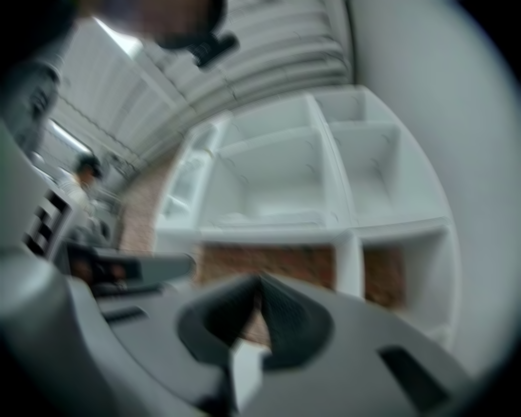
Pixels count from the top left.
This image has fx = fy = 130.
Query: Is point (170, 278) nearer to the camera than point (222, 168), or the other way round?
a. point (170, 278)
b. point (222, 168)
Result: a.
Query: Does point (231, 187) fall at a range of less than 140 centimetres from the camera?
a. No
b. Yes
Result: b.
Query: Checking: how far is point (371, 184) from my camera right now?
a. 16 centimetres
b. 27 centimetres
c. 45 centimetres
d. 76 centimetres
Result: c.
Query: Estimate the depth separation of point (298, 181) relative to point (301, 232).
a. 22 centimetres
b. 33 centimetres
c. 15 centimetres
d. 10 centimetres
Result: b.
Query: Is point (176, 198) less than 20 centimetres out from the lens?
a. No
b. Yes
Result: a.
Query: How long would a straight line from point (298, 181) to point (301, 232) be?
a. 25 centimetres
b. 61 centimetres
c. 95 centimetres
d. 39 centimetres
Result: d.
